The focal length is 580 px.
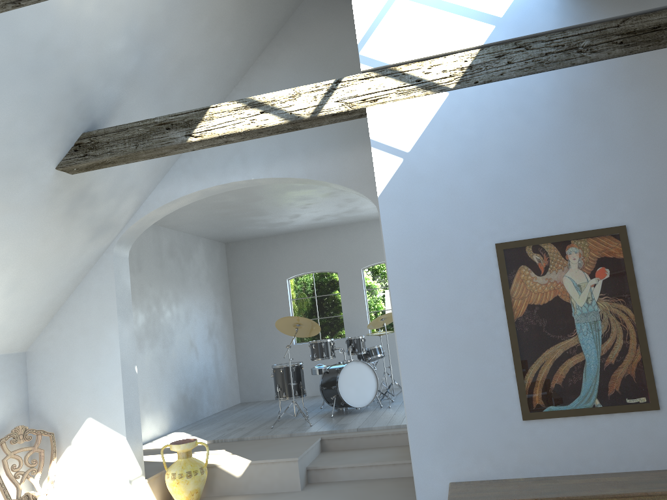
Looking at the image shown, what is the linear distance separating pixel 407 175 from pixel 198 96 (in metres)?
2.32

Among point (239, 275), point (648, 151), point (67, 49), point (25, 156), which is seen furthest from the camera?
point (239, 275)

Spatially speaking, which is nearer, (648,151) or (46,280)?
(648,151)

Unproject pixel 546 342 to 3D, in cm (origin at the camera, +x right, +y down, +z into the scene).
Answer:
(124, 54, 338)

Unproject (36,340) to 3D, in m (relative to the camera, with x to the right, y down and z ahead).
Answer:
(-2.89, 0.88, 5.61)

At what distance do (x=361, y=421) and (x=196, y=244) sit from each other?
14.1 ft

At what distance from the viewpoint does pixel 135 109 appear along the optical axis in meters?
4.53

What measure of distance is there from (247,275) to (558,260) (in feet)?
25.7

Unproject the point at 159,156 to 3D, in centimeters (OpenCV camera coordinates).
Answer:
(-128, -69, 427)

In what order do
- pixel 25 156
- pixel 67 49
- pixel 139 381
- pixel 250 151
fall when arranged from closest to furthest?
pixel 67 49 → pixel 25 156 → pixel 250 151 → pixel 139 381

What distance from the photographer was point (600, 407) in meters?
3.27

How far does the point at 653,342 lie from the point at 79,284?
4.84m

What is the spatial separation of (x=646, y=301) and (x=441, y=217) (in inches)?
49.4

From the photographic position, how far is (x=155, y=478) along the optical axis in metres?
5.66

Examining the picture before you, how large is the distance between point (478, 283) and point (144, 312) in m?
5.52

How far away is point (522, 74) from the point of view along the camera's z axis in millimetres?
3578

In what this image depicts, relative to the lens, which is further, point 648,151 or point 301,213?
point 301,213

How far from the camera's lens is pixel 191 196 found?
5.47 meters

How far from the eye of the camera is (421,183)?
3635 millimetres

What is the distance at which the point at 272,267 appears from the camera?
1058cm

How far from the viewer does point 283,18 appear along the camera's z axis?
527 cm

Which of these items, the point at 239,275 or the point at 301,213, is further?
the point at 239,275

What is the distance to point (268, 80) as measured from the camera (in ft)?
17.5
